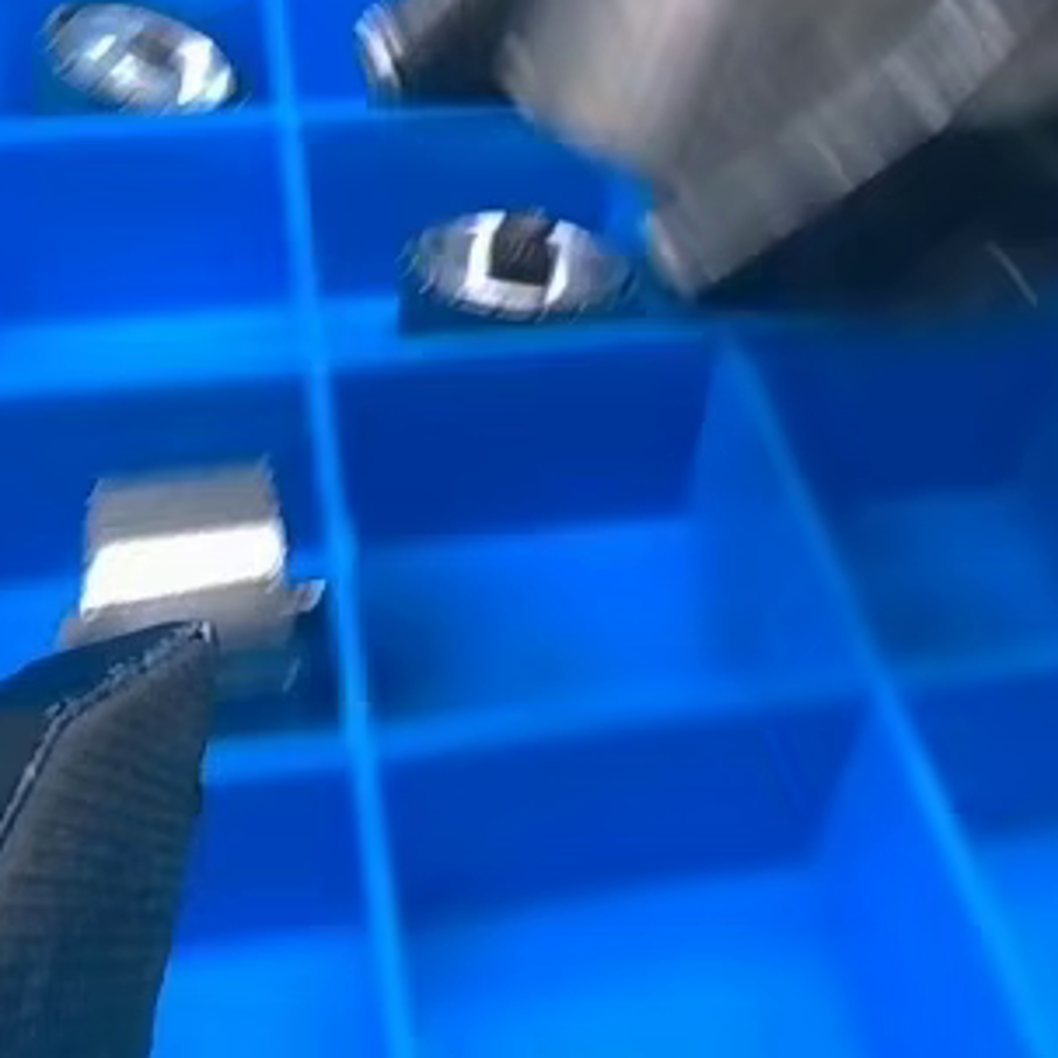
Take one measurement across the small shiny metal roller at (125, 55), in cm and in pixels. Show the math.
Real size ≈ 2.9 cm
Edges: (48, 49), (229, 65)
Size in pixels = √((229 − 48)² + (65 − 49)²) = 182 px
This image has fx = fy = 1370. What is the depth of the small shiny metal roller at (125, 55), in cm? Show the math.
Distance = focal length × real size / size in pixels = 1370 × 2.9 / 182 = 21.8 cm
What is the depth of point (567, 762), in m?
0.137
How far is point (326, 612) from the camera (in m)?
0.149
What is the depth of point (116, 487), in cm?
15.6
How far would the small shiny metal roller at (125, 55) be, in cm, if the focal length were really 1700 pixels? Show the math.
Distance = focal length × real size / size in pixels = 1700 × 2.9 / 182 = 27.1 cm
